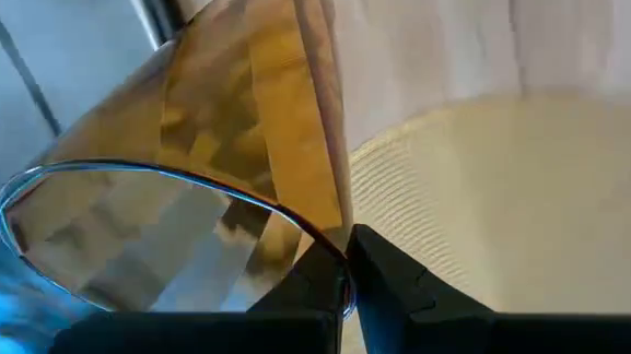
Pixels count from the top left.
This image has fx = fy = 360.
Question: What distance separates pixel (486, 70) from the camera?
Answer: 22.5 cm

Question: Check whether the distance from the camera to pixel (476, 8) exceeds 30 cm. Yes or no?
Answer: No

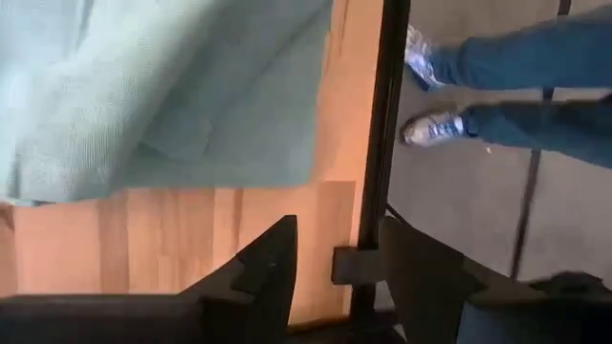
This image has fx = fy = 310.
Question: What distance separates pixel (513, 156) from the camera?
Answer: 126.5 cm

Question: Check whether the distance from the camera to pixel (166, 80) exceeds 6 cm. Yes or no?
Answer: Yes

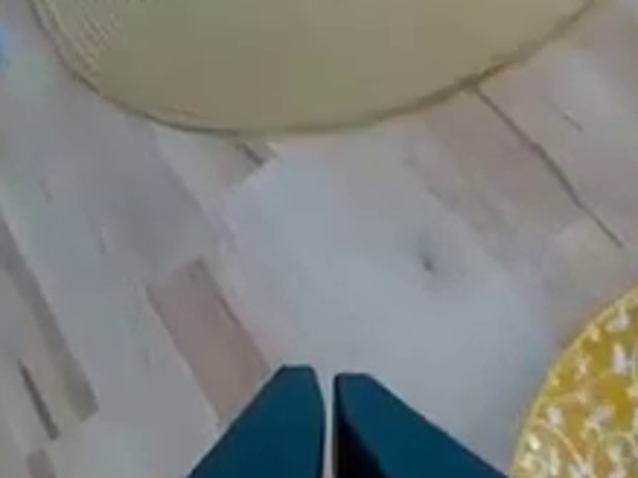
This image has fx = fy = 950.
Question: What distance separates pixel (511, 187) from the camera?
Answer: 41.2 cm

Question: Check whether the distance from the camera to pixel (353, 132) exceeds 80 cm. Yes or no?
Answer: No

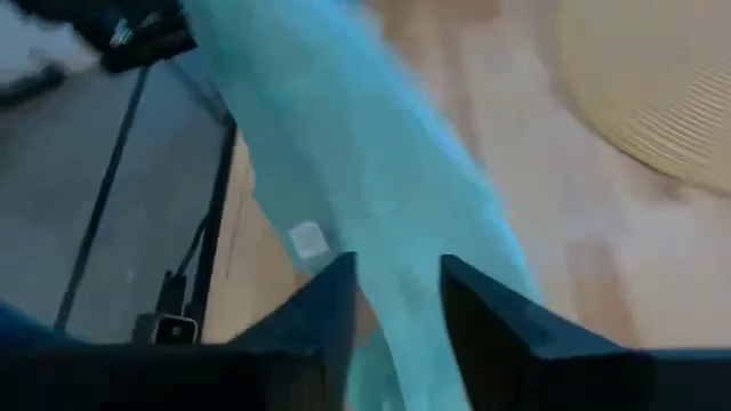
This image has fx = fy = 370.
Question: What distance separates pixel (206, 330) from the camera?
Answer: 33.4 cm

Question: Check whether the distance from the camera to pixel (466, 319) exceeds 20 cm. Yes or no?
Answer: No

